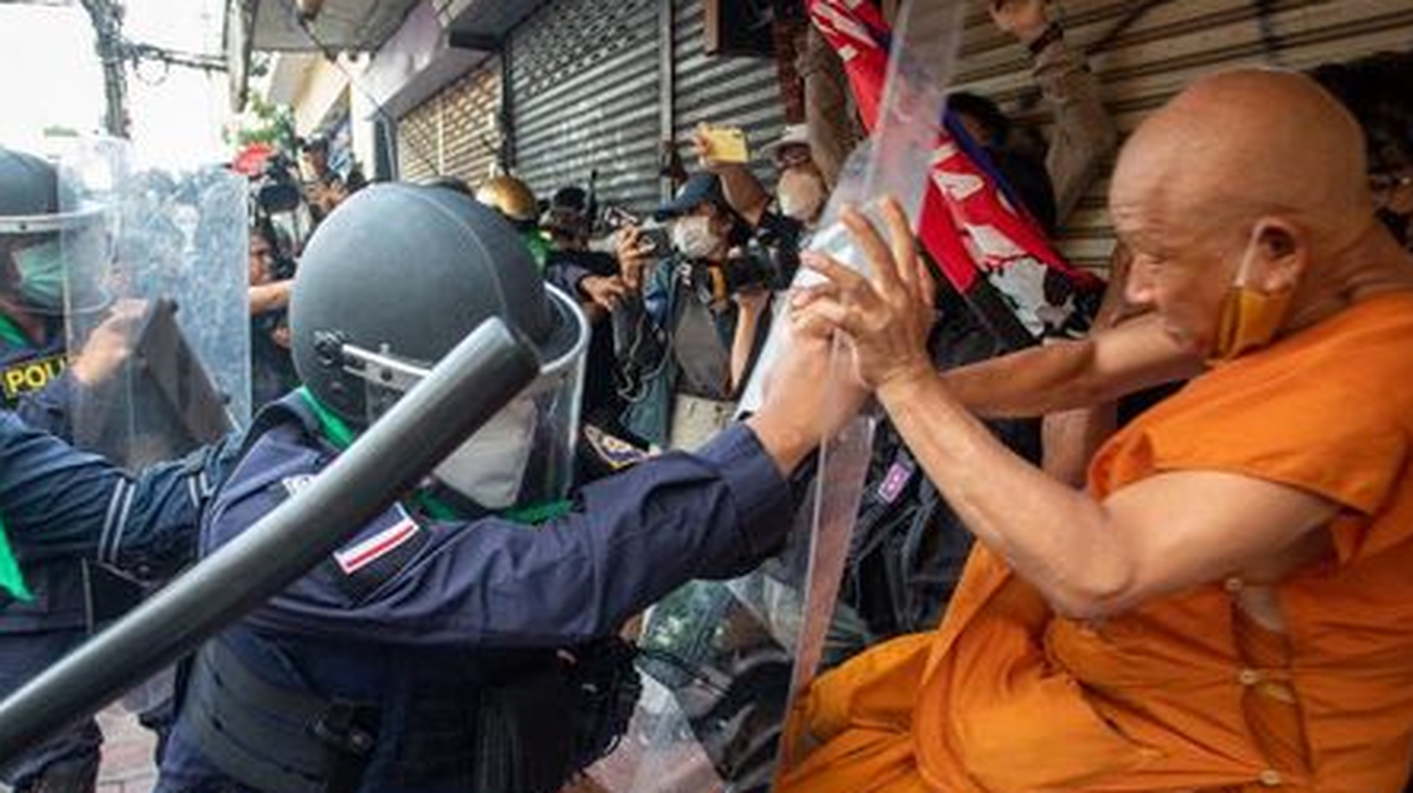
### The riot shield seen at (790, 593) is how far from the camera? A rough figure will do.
118 cm

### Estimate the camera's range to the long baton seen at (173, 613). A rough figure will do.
64 cm

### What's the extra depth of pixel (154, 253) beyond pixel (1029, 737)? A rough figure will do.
146 cm

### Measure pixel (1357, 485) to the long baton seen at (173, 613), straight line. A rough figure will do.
76 cm

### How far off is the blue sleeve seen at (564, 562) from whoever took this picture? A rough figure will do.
94 cm

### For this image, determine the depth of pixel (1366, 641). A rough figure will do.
94 cm

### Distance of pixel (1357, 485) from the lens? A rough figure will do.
86 cm

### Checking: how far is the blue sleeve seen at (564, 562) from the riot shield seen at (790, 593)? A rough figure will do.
32 cm

